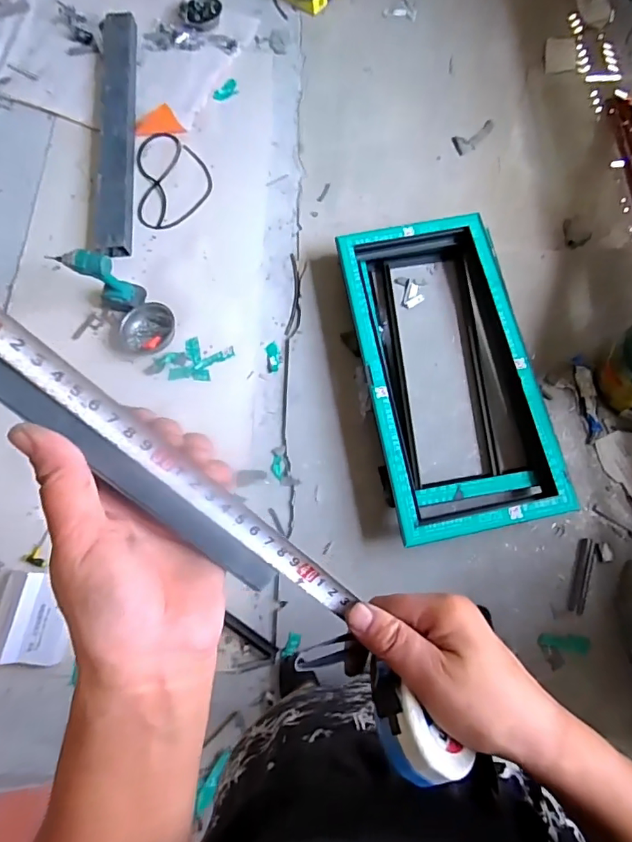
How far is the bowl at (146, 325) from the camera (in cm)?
155.7
